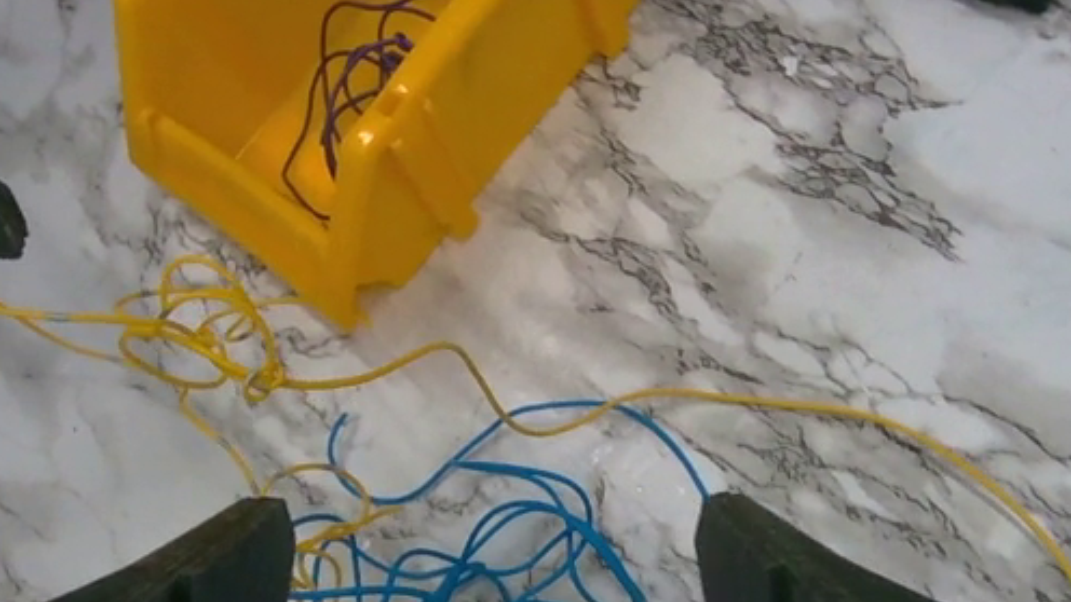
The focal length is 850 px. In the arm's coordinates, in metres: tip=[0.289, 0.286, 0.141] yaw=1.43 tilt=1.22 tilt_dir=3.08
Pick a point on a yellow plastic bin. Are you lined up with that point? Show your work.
Yellow plastic bin: at (221, 7)
Going straight down, the gripper lands at: (593, 597)
Error right in the picture ≈ -0.117 m
Error up in the picture ≈ 0.203 m
Picture right, in the arm's axes = (cos(yaw), sin(yaw)) = (cos(1.43), sin(1.43)) = (0.140, 0.990)
Picture up, in the arm's axes = (-sin(yaw), cos(yaw)) = (-0.990, 0.140)
Move = error right × picture right + error up × picture up = -0.117 × (0.140, 0.990) + 0.203 × (-0.990, 0.140) = (-0.217, -0.087) m
Goal = tip + move = (0.289, 0.286) + (-0.217, -0.087) = (0.072, 0.199) m
Distance to move = √((-0.217)² + (-0.087)²) = 0.234 m
Lined up (within 0.02 m)? 0.234 ≥ 0.02, so no
